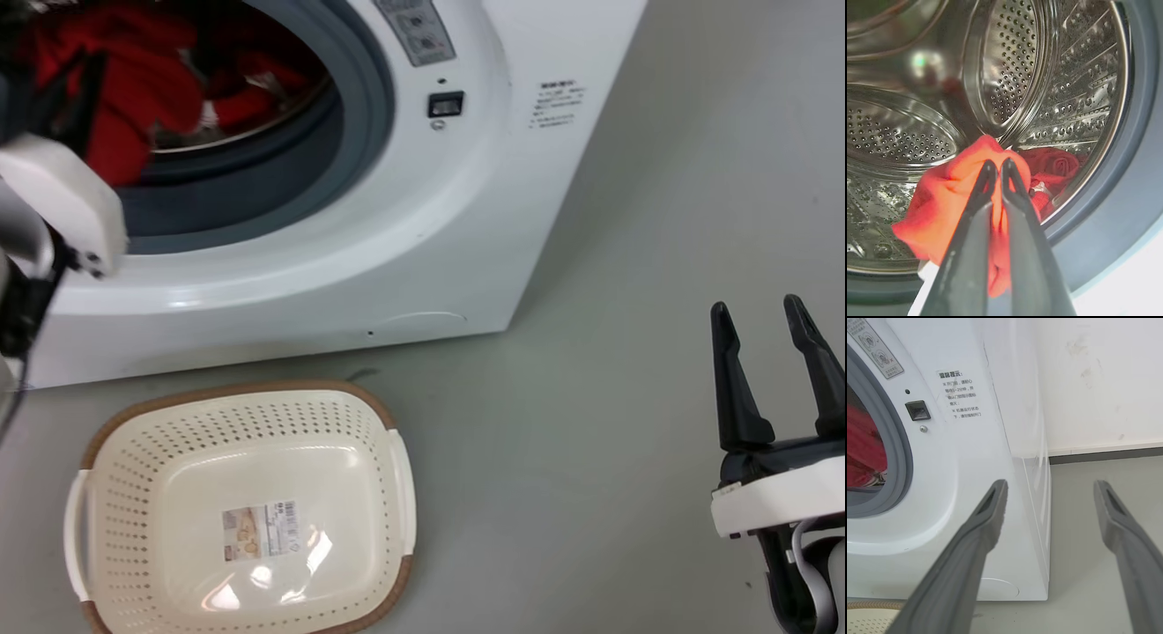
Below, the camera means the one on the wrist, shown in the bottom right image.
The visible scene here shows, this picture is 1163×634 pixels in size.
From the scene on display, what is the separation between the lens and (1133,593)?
0.061 m

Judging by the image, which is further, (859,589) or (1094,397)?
(1094,397)

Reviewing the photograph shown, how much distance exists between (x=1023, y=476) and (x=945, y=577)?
0.267 m

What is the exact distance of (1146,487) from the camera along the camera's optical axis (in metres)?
0.724

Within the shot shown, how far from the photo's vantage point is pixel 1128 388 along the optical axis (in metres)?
0.720

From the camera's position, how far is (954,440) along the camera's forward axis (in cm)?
26.9

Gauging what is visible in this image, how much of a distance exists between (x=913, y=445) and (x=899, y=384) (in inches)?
3.15

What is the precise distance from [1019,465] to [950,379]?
0.139 m

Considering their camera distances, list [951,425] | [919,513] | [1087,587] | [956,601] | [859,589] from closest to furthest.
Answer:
1. [956,601]
2. [951,425]
3. [919,513]
4. [1087,587]
5. [859,589]

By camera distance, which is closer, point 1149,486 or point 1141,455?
point 1149,486

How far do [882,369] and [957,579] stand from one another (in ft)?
0.871

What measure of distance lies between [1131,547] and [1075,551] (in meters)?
0.599

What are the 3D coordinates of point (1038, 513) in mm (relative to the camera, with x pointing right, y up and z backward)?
(67, -75, -435)

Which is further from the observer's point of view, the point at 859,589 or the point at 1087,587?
the point at 859,589

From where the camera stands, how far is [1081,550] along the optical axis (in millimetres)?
607

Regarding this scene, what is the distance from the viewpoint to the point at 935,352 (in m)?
0.214

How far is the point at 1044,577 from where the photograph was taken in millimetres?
465

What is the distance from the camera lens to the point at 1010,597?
516mm

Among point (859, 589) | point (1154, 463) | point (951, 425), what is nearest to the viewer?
point (951, 425)

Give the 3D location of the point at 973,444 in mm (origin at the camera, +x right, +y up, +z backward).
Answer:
(-36, 37, -269)

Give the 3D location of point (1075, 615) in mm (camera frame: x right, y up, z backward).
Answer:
(161, -325, -479)

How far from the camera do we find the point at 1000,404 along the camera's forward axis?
0.242 meters

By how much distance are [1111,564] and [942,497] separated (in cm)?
47.1
